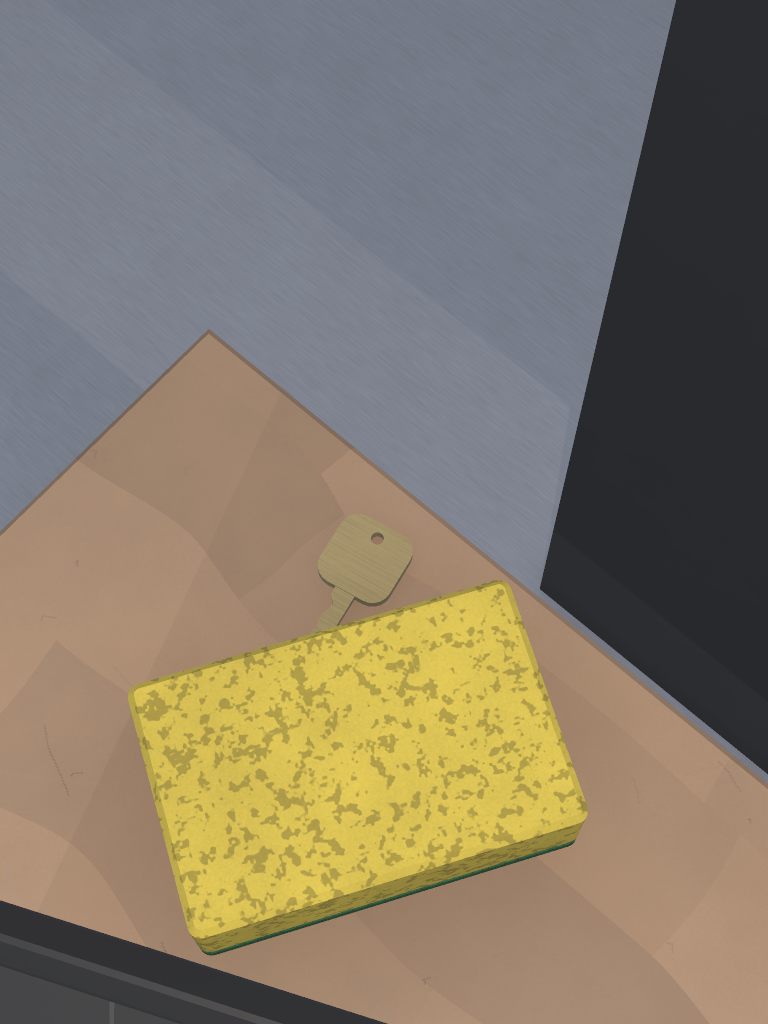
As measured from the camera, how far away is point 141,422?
0.58 metres

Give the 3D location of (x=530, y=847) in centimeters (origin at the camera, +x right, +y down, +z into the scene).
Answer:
(4.1, 9.5, 51.2)

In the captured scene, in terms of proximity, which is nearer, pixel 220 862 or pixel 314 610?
pixel 220 862

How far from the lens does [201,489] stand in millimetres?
573

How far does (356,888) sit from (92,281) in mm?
1206

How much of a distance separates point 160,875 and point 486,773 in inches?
4.04

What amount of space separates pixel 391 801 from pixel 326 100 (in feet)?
4.23

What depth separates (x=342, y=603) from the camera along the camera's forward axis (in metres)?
0.56

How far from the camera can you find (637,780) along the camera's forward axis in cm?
53.8

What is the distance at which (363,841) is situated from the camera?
0.50m

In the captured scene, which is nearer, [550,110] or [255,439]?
[255,439]

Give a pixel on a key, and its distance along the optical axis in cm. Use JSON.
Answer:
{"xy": [361, 566], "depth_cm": 56.0}

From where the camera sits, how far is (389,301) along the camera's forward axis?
63.82 inches

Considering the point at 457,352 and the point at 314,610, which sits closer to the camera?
the point at 314,610

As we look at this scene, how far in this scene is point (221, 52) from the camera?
5.642ft

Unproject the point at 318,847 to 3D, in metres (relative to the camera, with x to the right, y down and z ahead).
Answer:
(-0.018, 0.092, 0.495)

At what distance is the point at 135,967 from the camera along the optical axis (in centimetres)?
33.3

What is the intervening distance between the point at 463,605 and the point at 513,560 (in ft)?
3.32
